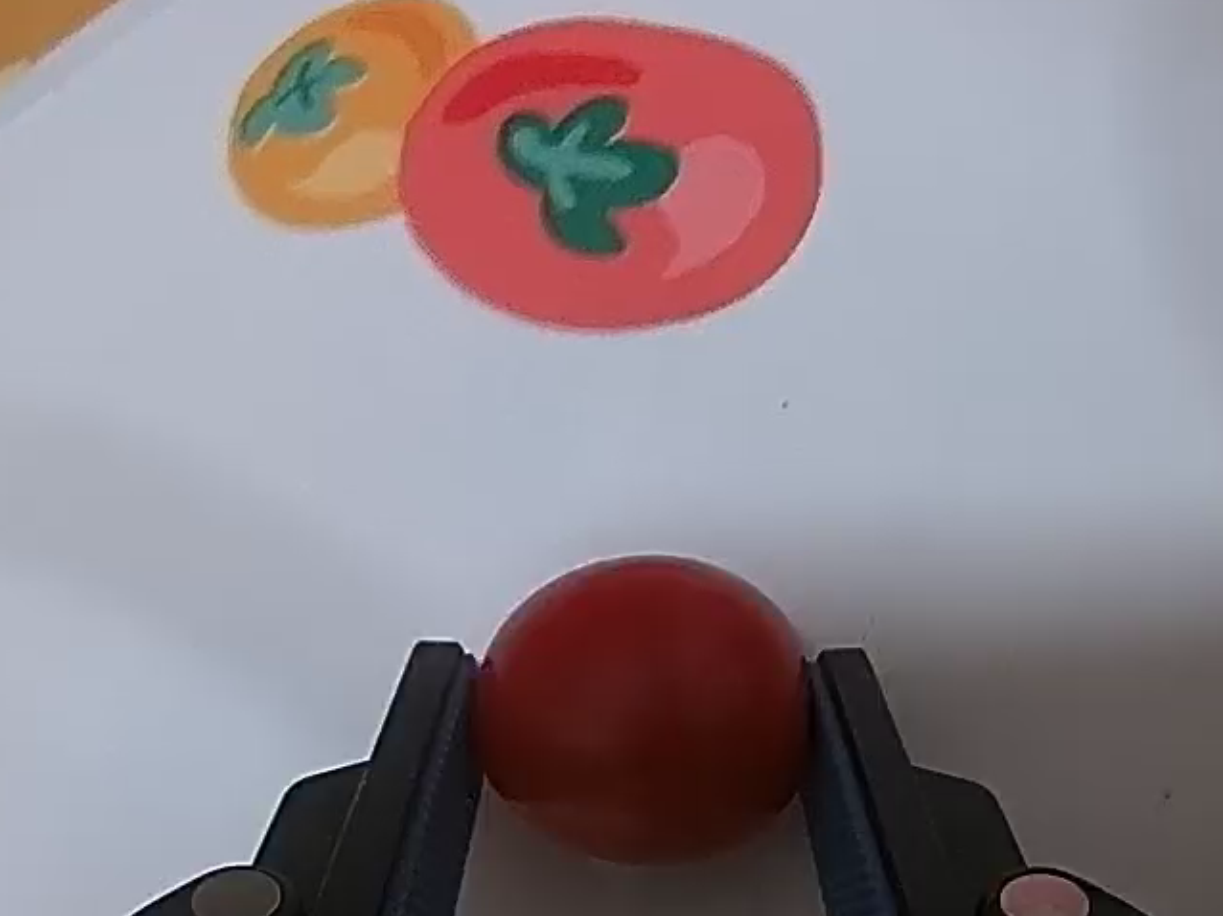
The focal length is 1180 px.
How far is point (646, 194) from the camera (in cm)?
16.5
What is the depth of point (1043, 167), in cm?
16.1
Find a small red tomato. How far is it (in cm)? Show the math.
Pixel: (645, 708)
Edge pixels: (474, 710), (806, 710)
Size in the image = 806 − 474 = 332 px
True size ≈ 3.1 cm
Distance = focal length × true size ÷ size in the image = 1180 × 3.1 ÷ 332 = 11.0 cm
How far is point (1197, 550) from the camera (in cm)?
13.0
